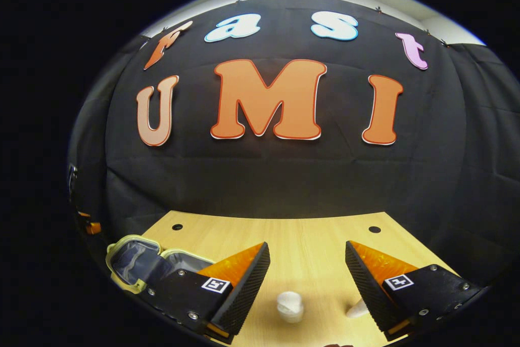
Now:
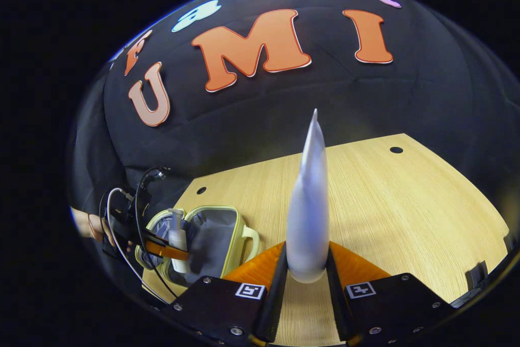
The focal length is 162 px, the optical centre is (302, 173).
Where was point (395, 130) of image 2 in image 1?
[377, 208]
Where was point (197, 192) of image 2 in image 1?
[173, 227]
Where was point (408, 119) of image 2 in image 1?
[391, 199]
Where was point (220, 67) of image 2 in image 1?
[232, 113]
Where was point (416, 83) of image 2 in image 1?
[410, 165]
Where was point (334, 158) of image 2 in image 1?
[316, 231]
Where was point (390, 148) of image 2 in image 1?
[369, 228]
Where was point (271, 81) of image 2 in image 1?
[276, 146]
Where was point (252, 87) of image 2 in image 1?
[256, 147]
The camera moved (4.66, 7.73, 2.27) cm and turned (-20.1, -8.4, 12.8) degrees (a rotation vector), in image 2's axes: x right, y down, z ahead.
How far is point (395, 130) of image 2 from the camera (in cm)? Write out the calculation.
Same point in image 1: (377, 208)
Lens distortion: too large to triangulate
Depth by eye ≈ 62.7 cm
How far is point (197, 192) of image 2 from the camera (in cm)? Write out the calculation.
Same point in image 1: (173, 227)
Lens distortion: too large to triangulate
Depth by eye ≈ 62.1 cm
